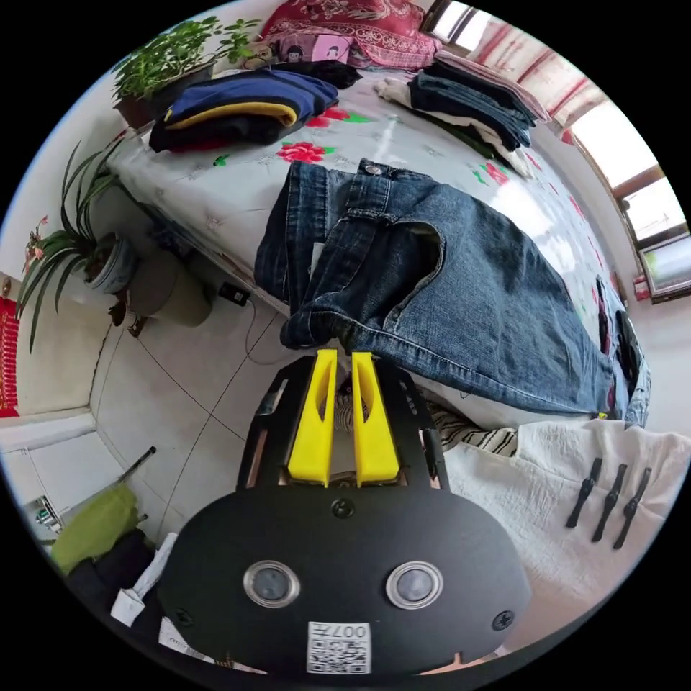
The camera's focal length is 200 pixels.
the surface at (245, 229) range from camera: 8.9 inches.
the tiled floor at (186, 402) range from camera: 37.1 inches.
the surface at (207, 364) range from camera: 38.5 inches.
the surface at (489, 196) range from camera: 12.4 inches.
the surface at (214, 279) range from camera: 38.2 inches.
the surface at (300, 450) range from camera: 2.6 inches.
